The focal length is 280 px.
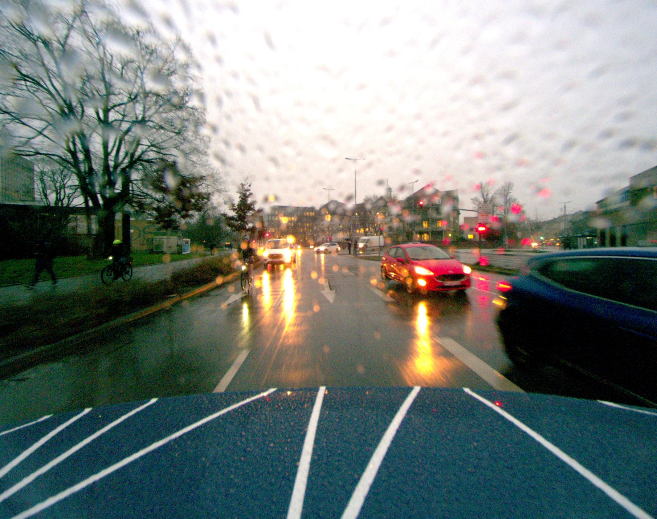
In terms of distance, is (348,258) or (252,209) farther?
(348,258)

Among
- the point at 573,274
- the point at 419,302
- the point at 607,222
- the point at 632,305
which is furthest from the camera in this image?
the point at 607,222

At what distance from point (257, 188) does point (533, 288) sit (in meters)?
20.1

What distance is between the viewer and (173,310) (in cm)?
779

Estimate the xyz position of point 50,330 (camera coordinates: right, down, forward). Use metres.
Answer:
(-4.91, 1.24, 4.91)

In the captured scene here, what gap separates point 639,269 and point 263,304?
7.40 metres

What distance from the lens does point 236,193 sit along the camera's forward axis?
20.7 metres

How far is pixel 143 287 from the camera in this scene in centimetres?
877

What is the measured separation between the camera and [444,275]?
24.9 feet

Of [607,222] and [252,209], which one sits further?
[607,222]

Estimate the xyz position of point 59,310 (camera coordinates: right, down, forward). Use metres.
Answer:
(-5.34, 1.00, 5.52)

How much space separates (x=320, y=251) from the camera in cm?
4202

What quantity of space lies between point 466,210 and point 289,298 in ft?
103

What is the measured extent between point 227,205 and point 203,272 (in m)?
10.6

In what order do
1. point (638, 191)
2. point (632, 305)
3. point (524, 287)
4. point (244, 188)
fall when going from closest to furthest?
point (632, 305)
point (524, 287)
point (244, 188)
point (638, 191)

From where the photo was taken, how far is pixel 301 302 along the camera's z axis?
818 centimetres

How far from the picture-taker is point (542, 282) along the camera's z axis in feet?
10.3

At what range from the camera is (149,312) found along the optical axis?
23.8ft

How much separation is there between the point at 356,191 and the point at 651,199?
26863 mm

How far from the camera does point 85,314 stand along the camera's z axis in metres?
5.72

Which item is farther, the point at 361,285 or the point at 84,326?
the point at 361,285

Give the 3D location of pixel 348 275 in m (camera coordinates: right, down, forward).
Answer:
(1.01, 0.78, 14.07)

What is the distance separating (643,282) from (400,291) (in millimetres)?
7087
